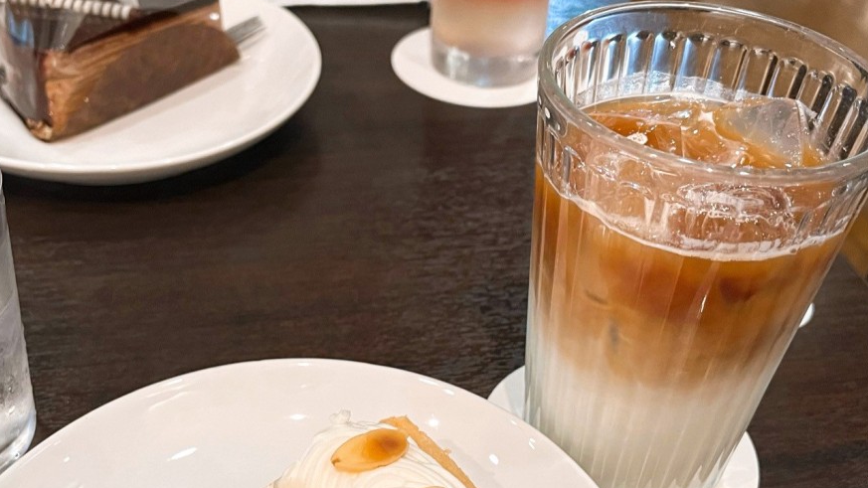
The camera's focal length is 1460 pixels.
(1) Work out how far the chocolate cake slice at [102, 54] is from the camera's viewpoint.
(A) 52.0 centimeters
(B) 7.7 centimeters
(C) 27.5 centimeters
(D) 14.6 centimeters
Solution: (A) 52.0 centimeters
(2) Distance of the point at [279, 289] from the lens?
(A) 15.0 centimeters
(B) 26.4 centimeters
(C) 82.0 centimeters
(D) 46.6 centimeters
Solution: (D) 46.6 centimeters
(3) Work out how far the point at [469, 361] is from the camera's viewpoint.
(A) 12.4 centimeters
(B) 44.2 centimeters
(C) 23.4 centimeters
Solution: (B) 44.2 centimeters
